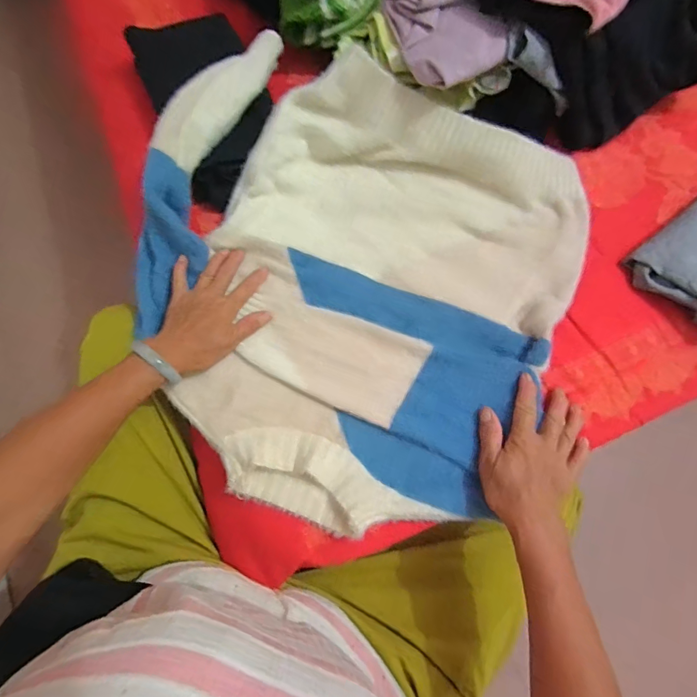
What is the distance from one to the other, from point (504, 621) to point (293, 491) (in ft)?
0.913

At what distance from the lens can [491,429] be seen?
432 mm

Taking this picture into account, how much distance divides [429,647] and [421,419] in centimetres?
24.4

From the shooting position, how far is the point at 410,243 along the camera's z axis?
517 millimetres

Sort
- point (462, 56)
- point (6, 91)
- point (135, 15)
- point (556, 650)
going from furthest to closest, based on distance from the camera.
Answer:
point (6, 91) → point (135, 15) → point (462, 56) → point (556, 650)

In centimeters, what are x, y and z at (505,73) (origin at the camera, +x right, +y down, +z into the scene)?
(20.0, -35.2, 50.8)

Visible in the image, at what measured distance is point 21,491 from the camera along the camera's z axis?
293mm

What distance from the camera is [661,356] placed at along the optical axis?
50.9 cm

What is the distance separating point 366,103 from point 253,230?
217 millimetres

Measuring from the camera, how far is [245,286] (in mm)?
479

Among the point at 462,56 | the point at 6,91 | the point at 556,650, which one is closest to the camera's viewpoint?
the point at 556,650

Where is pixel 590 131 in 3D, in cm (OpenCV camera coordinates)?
(34.4, -31.0, 57.4)

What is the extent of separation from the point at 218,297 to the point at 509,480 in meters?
0.369

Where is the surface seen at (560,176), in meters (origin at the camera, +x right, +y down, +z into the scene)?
(0.284, -0.232, 0.540)

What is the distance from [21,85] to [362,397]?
1512 millimetres

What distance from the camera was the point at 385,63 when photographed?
1.646ft

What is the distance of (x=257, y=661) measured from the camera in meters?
0.227

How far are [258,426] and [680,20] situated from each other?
0.735 m

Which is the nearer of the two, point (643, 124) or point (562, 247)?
point (562, 247)

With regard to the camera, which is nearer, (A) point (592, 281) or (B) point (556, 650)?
(B) point (556, 650)

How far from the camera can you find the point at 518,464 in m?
0.408

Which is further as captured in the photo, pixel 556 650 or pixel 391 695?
pixel 391 695

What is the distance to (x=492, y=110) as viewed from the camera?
569 mm
